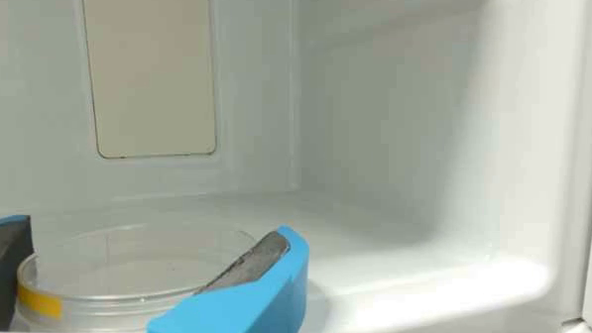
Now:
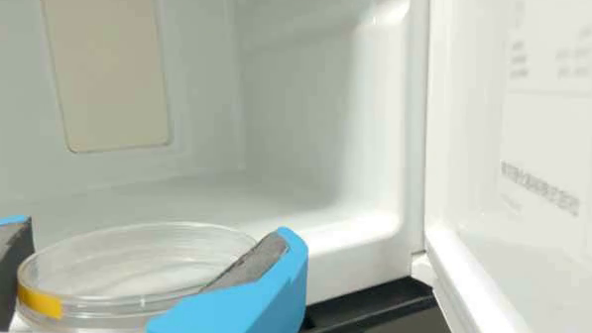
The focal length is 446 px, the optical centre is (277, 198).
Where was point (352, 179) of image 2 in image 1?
[464, 198]
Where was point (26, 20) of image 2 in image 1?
out of view
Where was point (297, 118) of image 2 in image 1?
[377, 100]
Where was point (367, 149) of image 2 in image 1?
[499, 158]
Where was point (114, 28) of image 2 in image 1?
out of view
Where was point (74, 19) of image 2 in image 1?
out of view
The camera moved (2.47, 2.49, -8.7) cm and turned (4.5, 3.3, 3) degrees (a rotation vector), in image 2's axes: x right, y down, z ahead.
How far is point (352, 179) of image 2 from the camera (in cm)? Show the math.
In image 1: (464, 198)
Lens distortion: small
Without the rotation = (464, 198) rotated by (-4.5, -3.3, -3) degrees = (436, 224)
Shift in x = 436 - 352 = 84 px
Pixels from centre = 436 - 277 = 159 px
Depth = (focal length * move right - pixels from centre * move ahead) / shift = (446 * 2.47 - 159 * (-8.7)) / 84 = (1101.62 - (-1383.3)) / 84 = 2484.92 / 84 = 29.6 cm
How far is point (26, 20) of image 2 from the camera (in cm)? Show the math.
In image 1: out of view, so can't triangulate
Estimated depth ~ 37.5 cm
